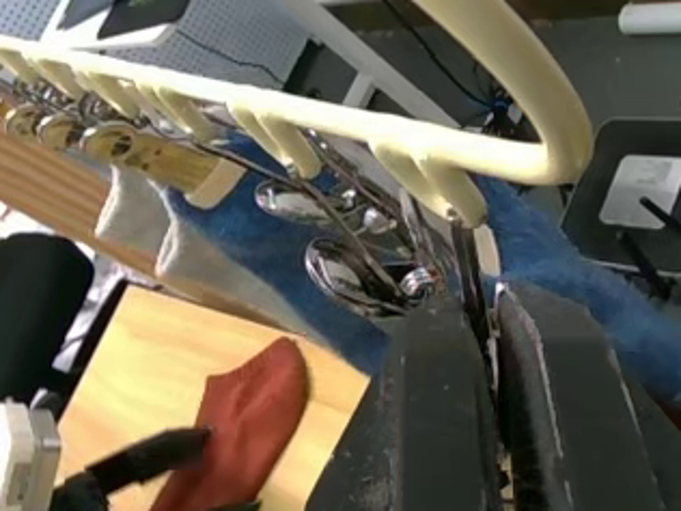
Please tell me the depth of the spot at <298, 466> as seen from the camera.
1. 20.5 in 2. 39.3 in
1

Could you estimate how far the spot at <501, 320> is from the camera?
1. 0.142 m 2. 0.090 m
2

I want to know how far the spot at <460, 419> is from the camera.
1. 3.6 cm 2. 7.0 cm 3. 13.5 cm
2

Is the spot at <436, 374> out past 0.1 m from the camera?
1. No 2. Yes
1

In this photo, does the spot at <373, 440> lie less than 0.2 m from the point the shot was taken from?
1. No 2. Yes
2

